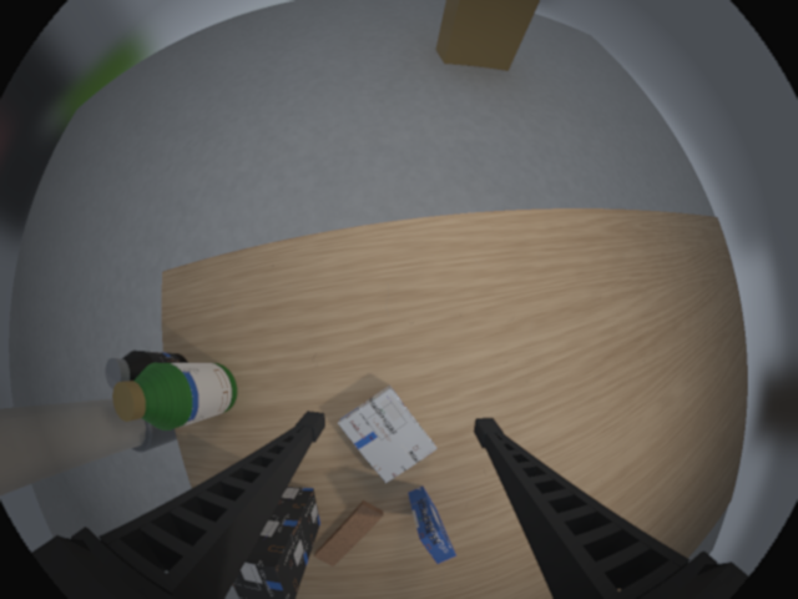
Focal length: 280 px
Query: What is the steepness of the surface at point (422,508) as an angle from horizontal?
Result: 90 deg
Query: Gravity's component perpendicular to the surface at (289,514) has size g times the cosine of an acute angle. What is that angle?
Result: 90 deg
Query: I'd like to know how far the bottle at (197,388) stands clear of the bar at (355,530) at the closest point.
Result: 18.2 centimetres
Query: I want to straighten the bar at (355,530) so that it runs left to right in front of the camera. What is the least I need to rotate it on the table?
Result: 55 deg
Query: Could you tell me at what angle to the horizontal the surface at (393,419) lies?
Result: 0 deg
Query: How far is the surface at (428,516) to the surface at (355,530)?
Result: 10.5 centimetres
